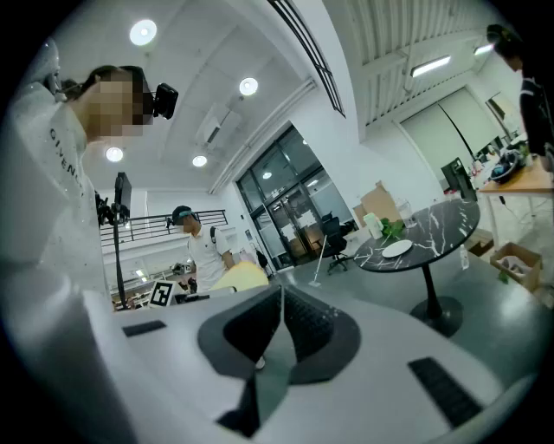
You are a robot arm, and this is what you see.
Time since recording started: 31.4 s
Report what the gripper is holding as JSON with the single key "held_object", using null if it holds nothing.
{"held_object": null}
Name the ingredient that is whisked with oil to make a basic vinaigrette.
Vinegar
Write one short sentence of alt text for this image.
A fisheye view from a gripper shows people in a bright, white-walled workspace with large windows.
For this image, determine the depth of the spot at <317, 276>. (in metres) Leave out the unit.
2.73
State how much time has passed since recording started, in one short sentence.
31.4 seconds have passed since recording started.
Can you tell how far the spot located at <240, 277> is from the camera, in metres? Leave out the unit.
0.25
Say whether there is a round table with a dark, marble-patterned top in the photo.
Yes, there is.
